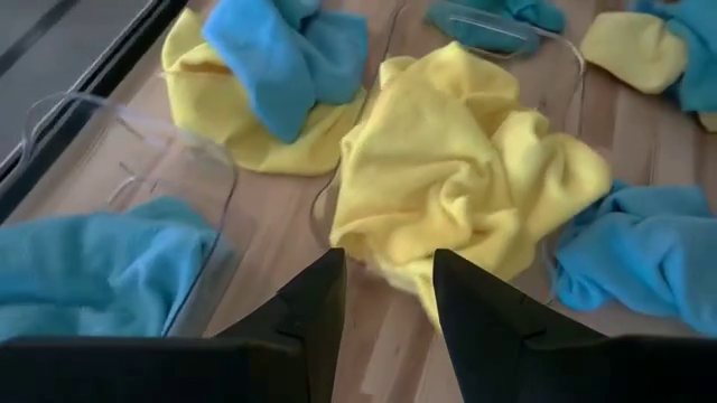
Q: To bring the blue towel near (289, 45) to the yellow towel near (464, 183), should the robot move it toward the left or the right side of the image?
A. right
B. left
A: A
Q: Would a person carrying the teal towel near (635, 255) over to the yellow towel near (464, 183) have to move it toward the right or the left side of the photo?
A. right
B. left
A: B
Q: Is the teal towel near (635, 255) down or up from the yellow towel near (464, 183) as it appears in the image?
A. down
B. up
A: A
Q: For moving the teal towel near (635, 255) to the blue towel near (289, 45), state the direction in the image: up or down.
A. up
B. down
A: A
